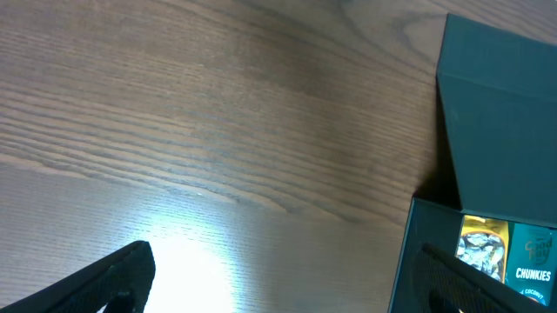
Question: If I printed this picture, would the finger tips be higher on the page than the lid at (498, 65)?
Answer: No.

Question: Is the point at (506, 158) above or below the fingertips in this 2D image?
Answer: The point at (506, 158) appears above the fingertips in the 2D image.

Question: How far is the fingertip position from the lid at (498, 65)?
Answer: 17.3 in from the fingertips.

